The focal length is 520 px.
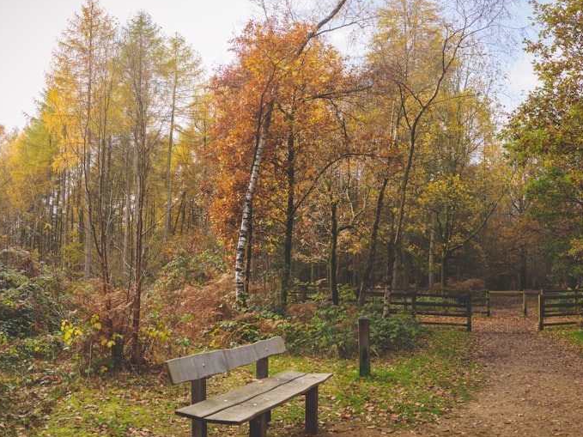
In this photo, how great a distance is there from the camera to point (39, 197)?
2844 cm

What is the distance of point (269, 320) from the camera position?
1070 cm

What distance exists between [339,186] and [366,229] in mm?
1938

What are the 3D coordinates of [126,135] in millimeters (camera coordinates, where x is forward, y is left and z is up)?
(10254, 3242, 1651)

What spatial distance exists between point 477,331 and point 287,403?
35.2ft

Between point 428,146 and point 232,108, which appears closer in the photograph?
point 232,108

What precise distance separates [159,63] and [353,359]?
13952mm

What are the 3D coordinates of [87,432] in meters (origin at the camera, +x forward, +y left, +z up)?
(5.14, 1.96, -2.05)

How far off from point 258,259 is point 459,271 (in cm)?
1675

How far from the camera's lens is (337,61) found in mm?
15048

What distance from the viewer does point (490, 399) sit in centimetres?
780

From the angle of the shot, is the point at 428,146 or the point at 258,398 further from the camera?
the point at 428,146

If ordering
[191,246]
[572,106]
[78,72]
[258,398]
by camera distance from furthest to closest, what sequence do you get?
[191,246] > [78,72] > [572,106] > [258,398]

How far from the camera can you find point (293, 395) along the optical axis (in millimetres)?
5125

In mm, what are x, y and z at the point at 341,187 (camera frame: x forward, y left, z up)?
(17984, -1752, 1091)

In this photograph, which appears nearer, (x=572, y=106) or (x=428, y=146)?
(x=572, y=106)

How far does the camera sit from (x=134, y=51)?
734cm

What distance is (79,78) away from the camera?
42.6ft

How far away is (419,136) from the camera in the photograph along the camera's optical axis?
763 inches

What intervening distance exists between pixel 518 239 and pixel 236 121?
64.8 ft

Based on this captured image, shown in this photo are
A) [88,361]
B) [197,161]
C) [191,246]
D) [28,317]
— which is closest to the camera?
[88,361]

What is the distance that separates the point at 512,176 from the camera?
764 inches

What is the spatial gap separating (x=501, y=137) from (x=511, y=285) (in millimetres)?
27762
